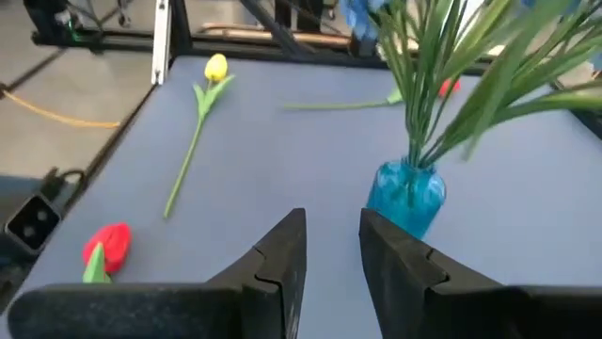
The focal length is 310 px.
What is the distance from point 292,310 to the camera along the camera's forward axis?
0.237 ft

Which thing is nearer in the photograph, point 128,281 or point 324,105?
point 128,281

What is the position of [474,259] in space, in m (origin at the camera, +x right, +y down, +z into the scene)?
(0.178, 0.093, 0.317)

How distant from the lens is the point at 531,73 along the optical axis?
7.21 inches

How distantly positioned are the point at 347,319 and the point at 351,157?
8.35 inches

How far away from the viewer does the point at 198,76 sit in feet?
1.775

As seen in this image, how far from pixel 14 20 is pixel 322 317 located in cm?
388.5

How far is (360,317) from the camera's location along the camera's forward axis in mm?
268

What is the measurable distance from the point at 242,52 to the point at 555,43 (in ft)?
1.720

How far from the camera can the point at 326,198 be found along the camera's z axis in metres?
0.362

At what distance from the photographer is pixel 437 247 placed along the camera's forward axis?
1.067 ft

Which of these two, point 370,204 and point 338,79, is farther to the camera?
point 338,79

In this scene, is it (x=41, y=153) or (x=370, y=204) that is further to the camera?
(x=41, y=153)

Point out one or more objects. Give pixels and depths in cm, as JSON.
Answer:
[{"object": "blue vase", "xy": [405, 196], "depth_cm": 26.0}]

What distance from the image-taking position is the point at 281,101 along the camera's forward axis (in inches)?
19.74

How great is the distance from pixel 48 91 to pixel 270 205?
7.873ft

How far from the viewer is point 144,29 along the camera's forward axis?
633 millimetres

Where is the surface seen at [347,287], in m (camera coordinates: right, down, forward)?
(0.041, 0.110, 0.287)
